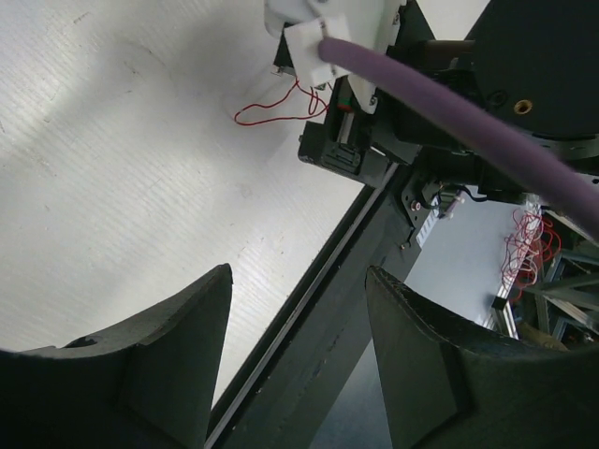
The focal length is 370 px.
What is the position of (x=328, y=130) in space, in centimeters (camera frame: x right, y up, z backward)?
(1.4, 5.2, -19.0)

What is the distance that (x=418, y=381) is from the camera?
82mm

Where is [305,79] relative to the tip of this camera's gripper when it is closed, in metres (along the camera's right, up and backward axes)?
(0.003, 0.074, 0.011)

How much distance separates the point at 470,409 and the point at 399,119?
16.9 centimetres

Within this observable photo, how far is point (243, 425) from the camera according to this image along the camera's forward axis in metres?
0.353

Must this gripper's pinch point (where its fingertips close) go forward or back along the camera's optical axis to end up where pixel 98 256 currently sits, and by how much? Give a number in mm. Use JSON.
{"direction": "forward", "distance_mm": 85}

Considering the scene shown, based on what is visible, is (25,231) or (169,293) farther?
(169,293)

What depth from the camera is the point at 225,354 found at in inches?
12.68

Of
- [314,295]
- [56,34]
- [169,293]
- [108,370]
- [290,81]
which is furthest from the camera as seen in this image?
[314,295]

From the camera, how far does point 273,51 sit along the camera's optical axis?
0.294 m

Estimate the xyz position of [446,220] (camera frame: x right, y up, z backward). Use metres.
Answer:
(0.224, 0.015, -0.566)

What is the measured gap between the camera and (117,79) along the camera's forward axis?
0.726 feet

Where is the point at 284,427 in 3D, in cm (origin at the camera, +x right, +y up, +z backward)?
(-1.8, -21.3, -39.3)

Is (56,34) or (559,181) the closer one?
(559,181)

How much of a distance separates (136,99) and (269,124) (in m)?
0.108

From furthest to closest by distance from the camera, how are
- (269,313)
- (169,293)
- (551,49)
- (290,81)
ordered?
(269,313) → (290,81) → (169,293) → (551,49)

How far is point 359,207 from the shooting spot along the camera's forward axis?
1.367 ft

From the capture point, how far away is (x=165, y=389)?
0.255 feet

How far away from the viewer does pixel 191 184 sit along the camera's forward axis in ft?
0.882

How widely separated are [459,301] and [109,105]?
634mm

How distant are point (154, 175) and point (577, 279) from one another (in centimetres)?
414.8

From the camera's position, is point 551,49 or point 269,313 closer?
point 551,49

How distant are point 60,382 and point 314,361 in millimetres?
381

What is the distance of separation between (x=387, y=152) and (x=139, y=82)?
160 mm

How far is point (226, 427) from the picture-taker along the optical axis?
343 mm

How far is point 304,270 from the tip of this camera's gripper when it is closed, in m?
0.223

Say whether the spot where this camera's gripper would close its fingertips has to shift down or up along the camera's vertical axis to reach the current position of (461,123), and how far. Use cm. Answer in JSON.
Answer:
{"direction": "up", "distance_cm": 4.1}
